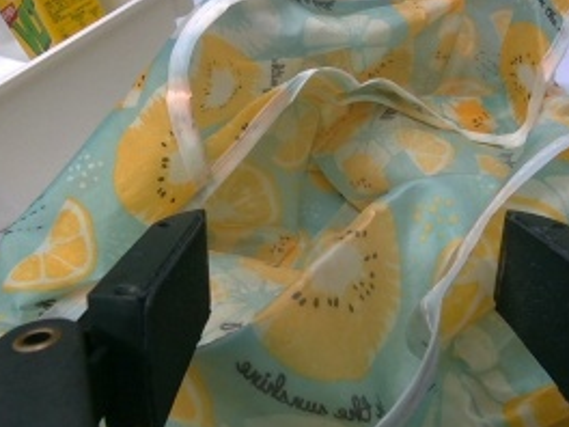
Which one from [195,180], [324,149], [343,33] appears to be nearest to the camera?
[195,180]

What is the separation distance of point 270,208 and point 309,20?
0.264 feet

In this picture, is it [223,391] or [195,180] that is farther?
[195,180]

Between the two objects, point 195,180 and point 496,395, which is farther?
point 195,180

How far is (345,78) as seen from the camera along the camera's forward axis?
0.190 m

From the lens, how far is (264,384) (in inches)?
3.62

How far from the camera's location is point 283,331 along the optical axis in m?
0.092

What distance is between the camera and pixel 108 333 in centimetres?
6.7

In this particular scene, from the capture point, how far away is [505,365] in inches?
3.87

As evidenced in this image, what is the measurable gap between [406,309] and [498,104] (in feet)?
0.501

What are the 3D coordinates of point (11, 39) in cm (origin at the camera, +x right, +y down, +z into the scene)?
(-26.9, -17.2, 47.7)

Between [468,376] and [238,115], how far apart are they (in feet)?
0.400

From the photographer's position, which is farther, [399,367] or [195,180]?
[195,180]

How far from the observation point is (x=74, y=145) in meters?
0.279

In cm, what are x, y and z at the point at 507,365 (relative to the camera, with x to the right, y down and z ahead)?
(4.8, 3.3, 9.8)

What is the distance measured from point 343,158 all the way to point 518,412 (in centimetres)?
13.6

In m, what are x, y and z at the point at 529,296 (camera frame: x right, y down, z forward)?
(0.043, 0.015, 0.079)

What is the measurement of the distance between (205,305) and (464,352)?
0.184ft

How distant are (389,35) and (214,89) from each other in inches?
3.14

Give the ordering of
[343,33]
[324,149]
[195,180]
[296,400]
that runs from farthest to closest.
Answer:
[324,149], [343,33], [195,180], [296,400]

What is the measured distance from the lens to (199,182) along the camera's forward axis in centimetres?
16.7

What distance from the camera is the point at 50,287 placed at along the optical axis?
0.147m

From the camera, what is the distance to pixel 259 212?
0.688 feet
